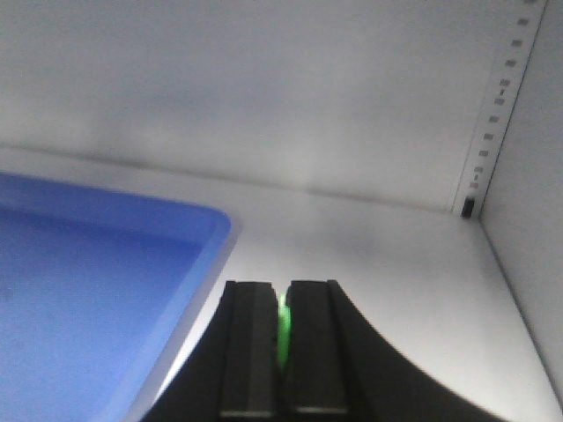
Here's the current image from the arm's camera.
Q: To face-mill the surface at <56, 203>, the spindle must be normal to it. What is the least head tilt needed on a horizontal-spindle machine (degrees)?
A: Roughly 26 deg
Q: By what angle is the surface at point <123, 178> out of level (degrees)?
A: Roughly 0 deg
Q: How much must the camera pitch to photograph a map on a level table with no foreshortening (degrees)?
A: Roughly 60 deg
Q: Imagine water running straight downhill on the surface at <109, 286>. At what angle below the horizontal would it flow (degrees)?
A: Roughly 1 deg
